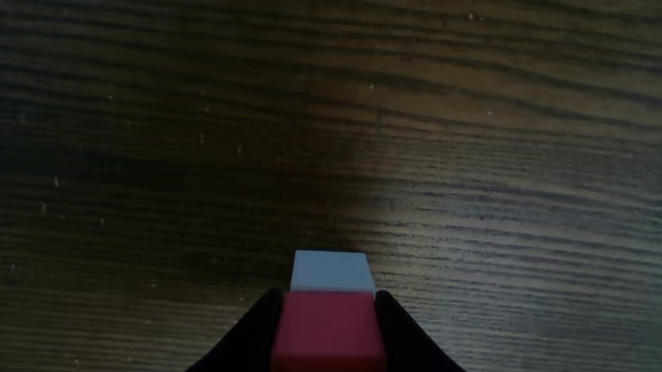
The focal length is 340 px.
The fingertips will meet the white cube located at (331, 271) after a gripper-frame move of 0.1 centimeters to the right, 0.2 centimeters up and 1.4 centimeters forward.
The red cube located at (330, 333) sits 2.0 centimeters from the gripper's fingertips.
